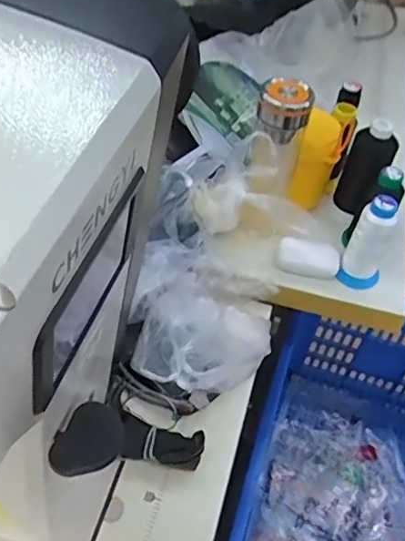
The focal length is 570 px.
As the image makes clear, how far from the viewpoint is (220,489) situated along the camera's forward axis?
1.919 ft

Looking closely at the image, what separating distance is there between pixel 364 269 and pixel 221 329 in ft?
0.74

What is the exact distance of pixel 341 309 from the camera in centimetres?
75.8

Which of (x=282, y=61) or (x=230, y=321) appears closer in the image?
(x=230, y=321)

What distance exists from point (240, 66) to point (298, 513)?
0.79 m

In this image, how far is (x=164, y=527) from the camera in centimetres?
55.9

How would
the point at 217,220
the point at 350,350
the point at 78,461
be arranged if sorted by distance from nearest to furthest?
1. the point at 78,461
2. the point at 217,220
3. the point at 350,350

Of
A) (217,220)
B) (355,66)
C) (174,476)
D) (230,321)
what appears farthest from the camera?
(355,66)

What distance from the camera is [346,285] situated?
76.0cm

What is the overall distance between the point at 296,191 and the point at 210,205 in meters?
0.19

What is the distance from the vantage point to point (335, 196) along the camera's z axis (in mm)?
859

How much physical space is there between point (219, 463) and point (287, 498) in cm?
50.4

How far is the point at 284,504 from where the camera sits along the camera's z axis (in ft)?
3.36

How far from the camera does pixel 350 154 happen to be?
813mm

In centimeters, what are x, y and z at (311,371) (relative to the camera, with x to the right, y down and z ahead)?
(23.8, 22.0, 123.8)

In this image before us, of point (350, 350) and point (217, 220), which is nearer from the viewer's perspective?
point (217, 220)

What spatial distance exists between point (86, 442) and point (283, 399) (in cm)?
83.0

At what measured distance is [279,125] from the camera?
0.70 m

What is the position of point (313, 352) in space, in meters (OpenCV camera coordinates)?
(0.235, 0.173, 1.205)

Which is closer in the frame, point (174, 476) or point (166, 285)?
point (174, 476)

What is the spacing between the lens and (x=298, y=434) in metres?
1.13

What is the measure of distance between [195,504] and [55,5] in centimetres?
46.0

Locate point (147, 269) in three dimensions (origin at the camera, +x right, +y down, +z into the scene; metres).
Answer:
(-0.064, -0.001, 0.675)
